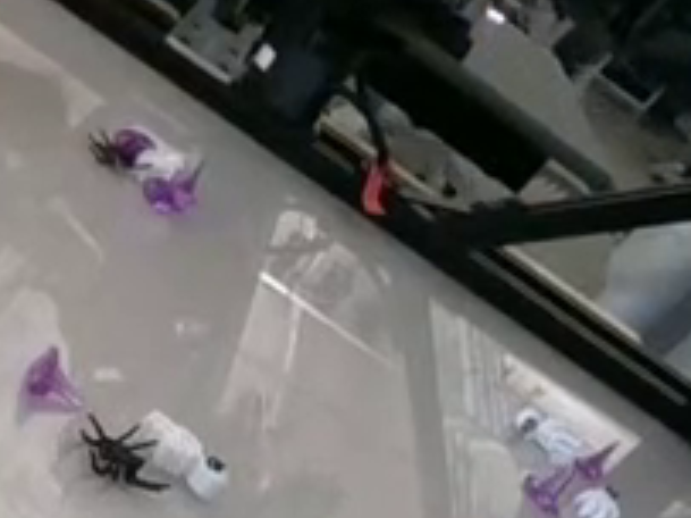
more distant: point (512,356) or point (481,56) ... Point (481,56)
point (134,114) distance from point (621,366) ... 0.375m
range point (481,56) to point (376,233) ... 0.511m
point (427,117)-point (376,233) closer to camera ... Point (376,233)
